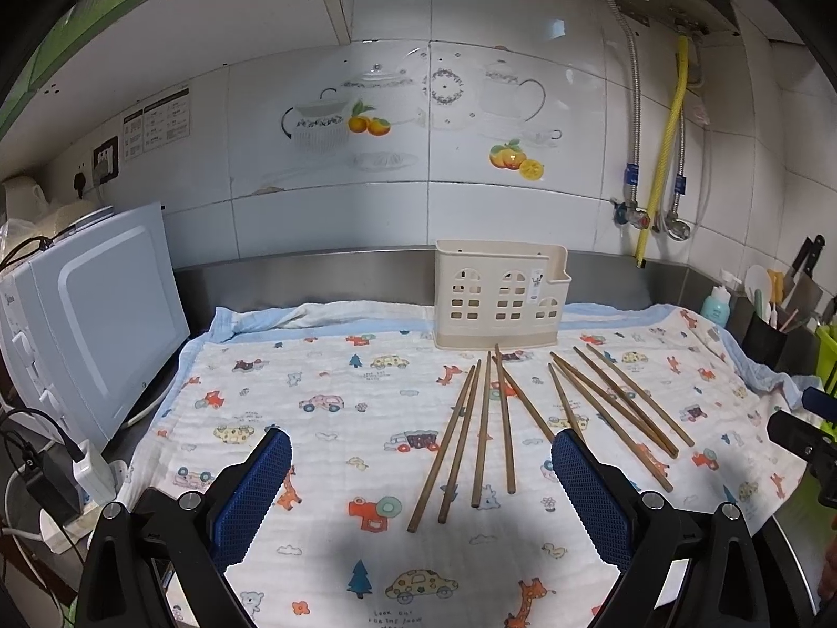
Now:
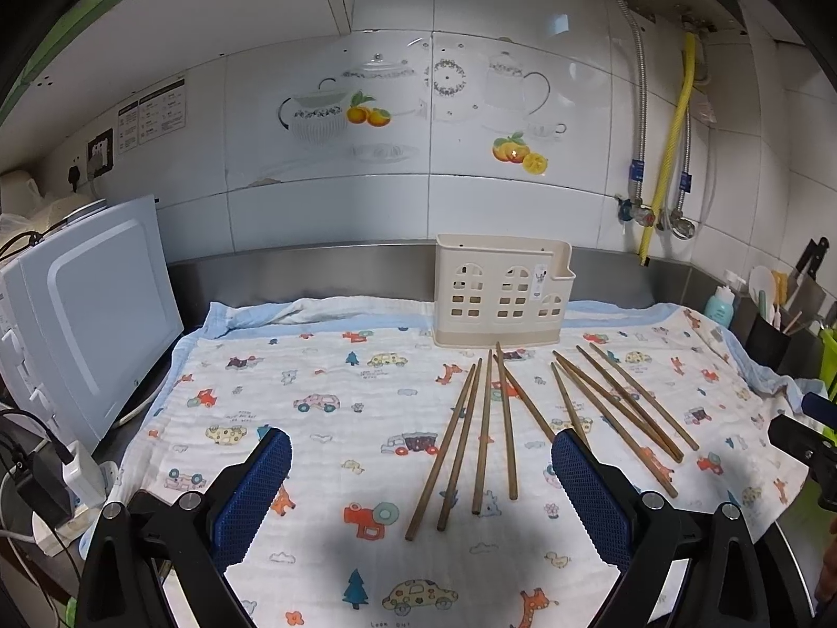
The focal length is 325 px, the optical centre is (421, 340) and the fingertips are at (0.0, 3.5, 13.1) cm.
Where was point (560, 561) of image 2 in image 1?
[557, 552]
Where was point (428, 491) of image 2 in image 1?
[429, 486]
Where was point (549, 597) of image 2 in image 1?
[547, 587]
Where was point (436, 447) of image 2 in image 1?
[437, 445]
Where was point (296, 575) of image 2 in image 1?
[302, 567]
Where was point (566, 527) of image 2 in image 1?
[563, 520]
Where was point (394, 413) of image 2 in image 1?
[396, 412]
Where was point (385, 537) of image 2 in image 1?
[388, 529]
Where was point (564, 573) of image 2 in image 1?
[561, 563]
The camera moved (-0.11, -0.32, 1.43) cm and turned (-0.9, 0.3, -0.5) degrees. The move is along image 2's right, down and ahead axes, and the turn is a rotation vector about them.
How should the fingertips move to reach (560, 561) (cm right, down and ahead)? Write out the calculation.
Match in image 1: (557, 552)
Lens distortion: too large to triangulate
Estimated depth ≈ 19.0 cm
Right of the camera ≈ 10.7 cm
Down from the camera ≈ 17.1 cm
From the fingertips = (right, down, depth) − fingertips = (10.7, 17.1, 19.0) − (0.0, 3.5, 13.1) = (10.7, 13.6, 5.9) cm
If I closed now, would that point be between the fingertips? no
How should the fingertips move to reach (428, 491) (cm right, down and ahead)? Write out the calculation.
Match in image 1: (429, 486)
Lens distortion: too large to triangulate
Estimated depth ≈ 25.4 cm
Right of the camera ≈ 0.6 cm
Down from the camera ≈ 12.8 cm
From the fingertips = (right, down, depth) − fingertips = (0.6, 12.8, 25.4) − (0.0, 3.5, 13.1) = (0.6, 9.3, 12.3) cm
If I closed now, would that point be between the fingertips? no
